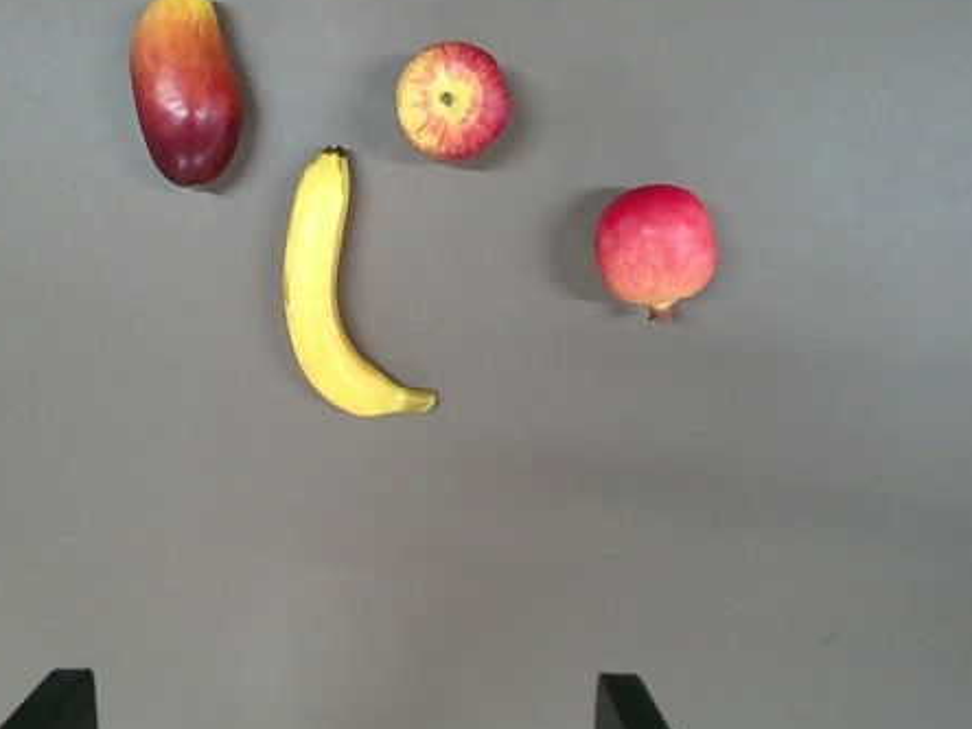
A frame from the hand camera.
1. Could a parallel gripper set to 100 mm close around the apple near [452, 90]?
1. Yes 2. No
1
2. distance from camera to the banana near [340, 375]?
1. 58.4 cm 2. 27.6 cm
1
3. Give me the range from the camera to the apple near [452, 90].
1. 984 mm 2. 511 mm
2
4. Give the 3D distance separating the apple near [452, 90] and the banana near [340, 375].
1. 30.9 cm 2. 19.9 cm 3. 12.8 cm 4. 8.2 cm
2
